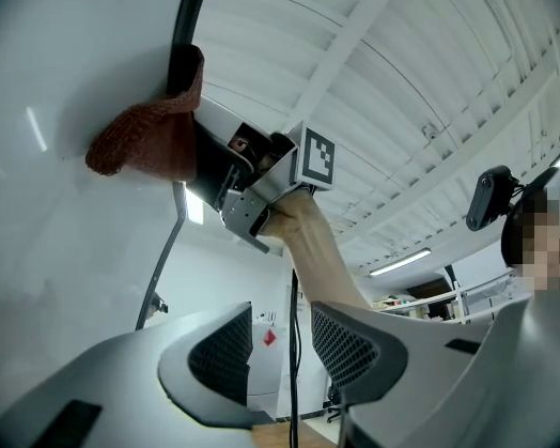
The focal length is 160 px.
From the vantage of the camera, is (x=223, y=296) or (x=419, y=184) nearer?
(x=419, y=184)

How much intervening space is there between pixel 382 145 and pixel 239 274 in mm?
2451

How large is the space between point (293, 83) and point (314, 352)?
128.05 inches

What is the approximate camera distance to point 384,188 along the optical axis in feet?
5.193

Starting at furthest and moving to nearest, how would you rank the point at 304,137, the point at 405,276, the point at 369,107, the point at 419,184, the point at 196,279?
the point at 405,276
the point at 196,279
the point at 419,184
the point at 369,107
the point at 304,137

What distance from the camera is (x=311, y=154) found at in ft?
0.558

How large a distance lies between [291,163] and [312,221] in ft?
0.262

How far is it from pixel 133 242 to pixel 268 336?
6.648 ft

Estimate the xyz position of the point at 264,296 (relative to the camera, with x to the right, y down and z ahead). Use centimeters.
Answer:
(-24.4, 114.0, 240.6)

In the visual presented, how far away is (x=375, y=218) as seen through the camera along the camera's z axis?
6.253 feet

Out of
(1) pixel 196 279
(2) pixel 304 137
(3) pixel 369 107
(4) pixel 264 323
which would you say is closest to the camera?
(2) pixel 304 137

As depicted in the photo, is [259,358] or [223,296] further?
[223,296]

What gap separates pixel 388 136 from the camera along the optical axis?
1098 millimetres

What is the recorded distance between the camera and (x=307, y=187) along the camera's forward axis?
197 mm

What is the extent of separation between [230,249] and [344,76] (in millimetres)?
2581

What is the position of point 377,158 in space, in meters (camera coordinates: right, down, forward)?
(0.910, -0.604, 1.298)

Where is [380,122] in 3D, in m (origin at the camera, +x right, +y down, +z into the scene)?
(0.798, -0.799, 1.016)

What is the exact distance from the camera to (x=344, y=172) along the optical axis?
149.8 cm

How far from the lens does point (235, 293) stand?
225.1 centimetres

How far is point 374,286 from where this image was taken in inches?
141.31

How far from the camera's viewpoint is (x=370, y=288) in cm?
349.5

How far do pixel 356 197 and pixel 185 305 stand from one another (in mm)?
2593

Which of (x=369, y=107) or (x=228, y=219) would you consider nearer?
(x=228, y=219)
